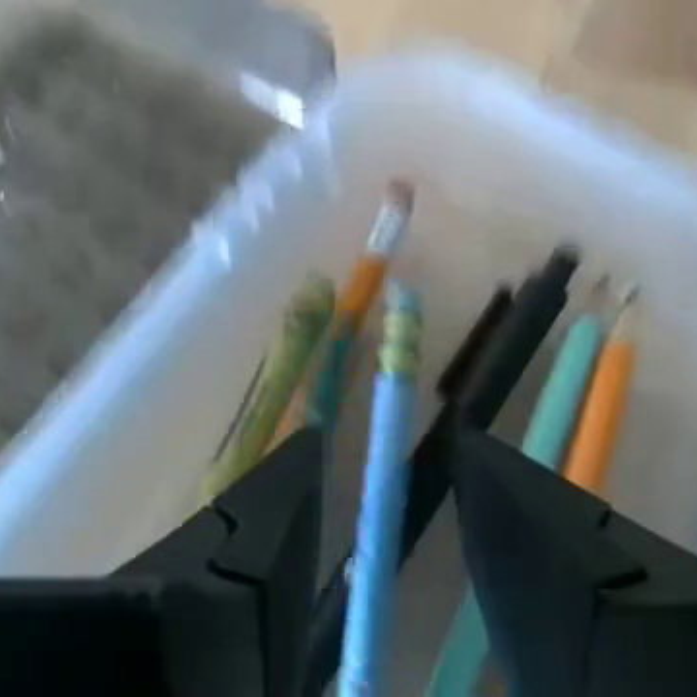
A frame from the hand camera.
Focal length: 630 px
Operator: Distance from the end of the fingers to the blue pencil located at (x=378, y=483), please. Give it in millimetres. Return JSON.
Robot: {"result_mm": 7}
